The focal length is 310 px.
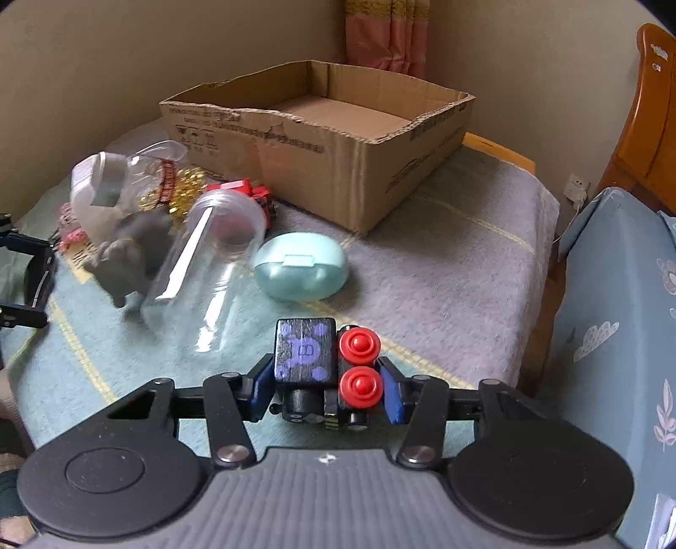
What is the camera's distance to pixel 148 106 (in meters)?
0.438

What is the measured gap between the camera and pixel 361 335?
12.6 cm

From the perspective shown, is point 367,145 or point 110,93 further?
point 110,93

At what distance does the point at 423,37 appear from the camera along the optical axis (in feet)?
2.184

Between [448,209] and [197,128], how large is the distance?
23.9 centimetres

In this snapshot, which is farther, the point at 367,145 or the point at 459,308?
the point at 459,308

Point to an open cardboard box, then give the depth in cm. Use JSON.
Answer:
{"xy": [338, 169], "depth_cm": 19.0}

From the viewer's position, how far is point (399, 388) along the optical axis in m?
0.099

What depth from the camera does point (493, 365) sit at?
6.52 inches

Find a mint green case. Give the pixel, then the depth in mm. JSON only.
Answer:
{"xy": [302, 273], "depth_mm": 180}

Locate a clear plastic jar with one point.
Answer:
[203,270]

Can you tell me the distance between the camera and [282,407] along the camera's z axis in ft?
0.398

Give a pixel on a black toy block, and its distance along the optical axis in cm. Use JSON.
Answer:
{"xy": [306, 353], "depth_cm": 12.6}

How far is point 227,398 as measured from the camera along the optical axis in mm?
83

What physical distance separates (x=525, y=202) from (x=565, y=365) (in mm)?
431

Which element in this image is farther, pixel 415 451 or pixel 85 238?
pixel 85 238

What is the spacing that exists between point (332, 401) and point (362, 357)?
0.021 m

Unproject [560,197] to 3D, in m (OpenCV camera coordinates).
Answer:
(0.874, -0.344, 0.903)

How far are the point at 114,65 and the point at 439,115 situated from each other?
0.514 m

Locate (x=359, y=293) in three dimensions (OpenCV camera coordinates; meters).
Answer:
(0.021, 0.002, 0.198)

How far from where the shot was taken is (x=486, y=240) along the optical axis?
233mm

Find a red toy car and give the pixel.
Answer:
(249, 190)
